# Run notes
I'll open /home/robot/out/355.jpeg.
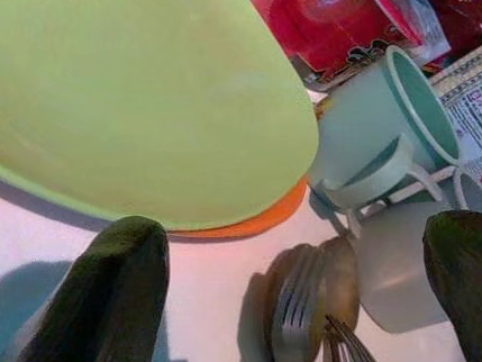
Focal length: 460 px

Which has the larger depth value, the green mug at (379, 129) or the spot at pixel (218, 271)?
green mug at (379, 129)
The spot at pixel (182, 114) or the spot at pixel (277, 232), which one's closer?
spot at pixel (182, 114)
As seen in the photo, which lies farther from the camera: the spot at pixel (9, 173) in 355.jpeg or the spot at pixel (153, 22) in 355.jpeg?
spot at pixel (153, 22) in 355.jpeg
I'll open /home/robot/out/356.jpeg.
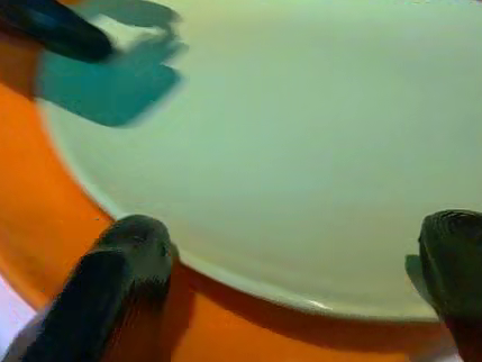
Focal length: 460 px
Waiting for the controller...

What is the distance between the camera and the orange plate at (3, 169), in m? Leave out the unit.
0.132
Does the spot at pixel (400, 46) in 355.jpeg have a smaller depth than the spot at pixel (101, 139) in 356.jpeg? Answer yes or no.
No.
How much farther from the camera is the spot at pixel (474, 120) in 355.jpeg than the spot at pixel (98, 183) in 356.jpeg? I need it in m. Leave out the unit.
0.182
